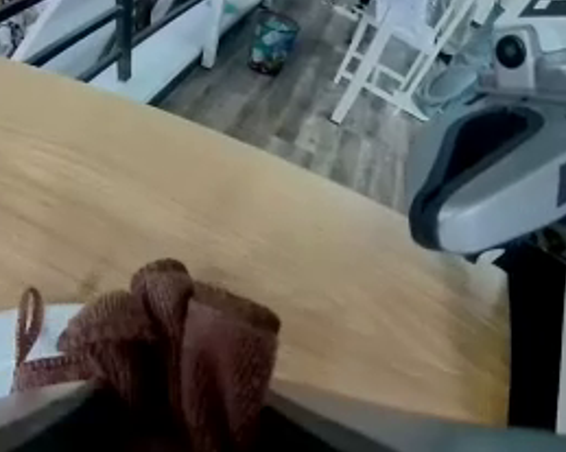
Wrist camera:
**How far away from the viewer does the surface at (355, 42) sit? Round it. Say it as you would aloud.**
One hundred seventy-seven centimetres

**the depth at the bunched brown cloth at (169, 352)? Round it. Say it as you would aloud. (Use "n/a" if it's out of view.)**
Eight centimetres

